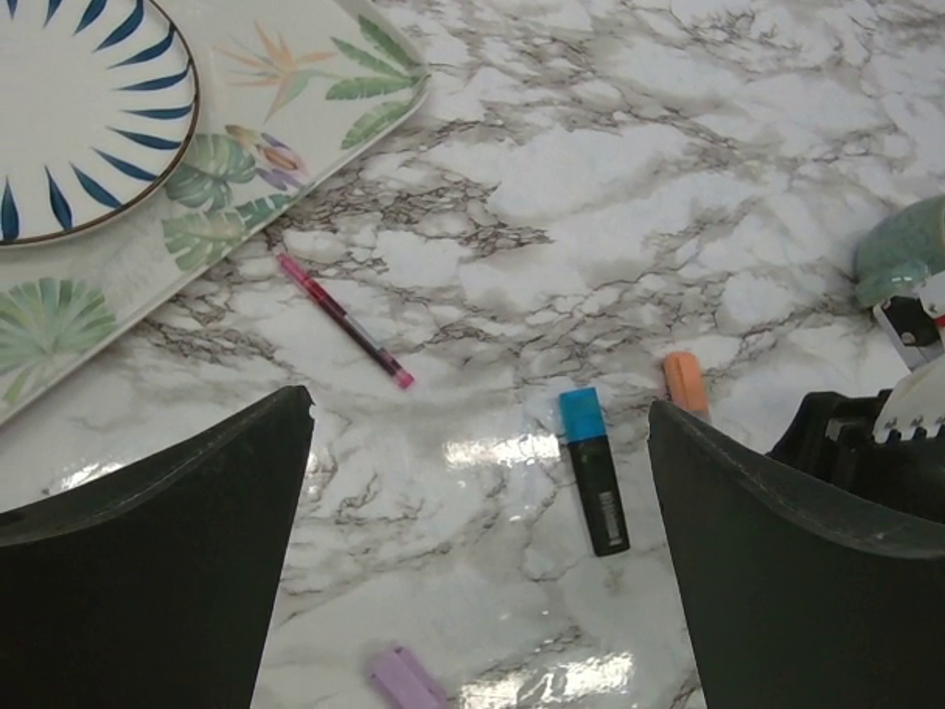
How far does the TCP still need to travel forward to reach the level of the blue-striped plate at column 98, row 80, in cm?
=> Approximately 27.8 cm.
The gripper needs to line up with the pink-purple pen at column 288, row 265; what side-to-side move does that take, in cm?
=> Left 12.6 cm.
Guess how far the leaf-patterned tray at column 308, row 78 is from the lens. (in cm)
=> Approximately 42.1 cm.
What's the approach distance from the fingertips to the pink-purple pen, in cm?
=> Approximately 19.8 cm.
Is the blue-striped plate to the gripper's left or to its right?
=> Left.
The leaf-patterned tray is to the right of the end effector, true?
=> No.
